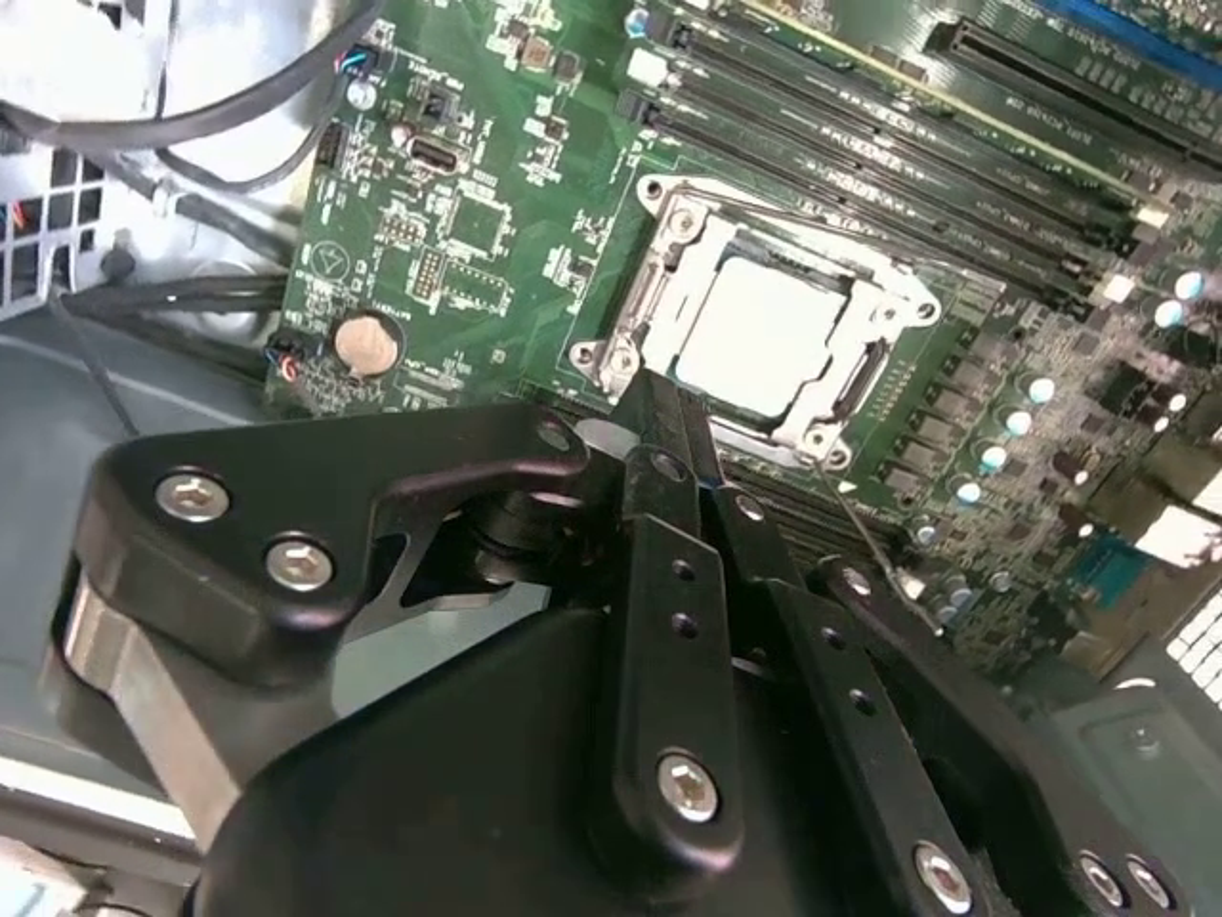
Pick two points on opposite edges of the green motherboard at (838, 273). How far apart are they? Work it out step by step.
Real span ≈ 27.5 cm
Opposite edges: (349, 93), (1188, 402)
Span in pixels = √((1188 − 349)² + (402 − 93)²) = 894 px
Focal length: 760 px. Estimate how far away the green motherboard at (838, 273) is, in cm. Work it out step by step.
Distance = focal length × real span / span in pixels = 760 × 27.5 / 894 = 23.4 cm
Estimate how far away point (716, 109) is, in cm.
21.5
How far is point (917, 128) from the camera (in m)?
0.215
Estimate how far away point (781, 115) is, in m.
0.215
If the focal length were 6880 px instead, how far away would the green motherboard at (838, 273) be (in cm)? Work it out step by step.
Distance = focal length × real span / span in pixels = 6880 × 27.5 / 894 = 211.6 cm
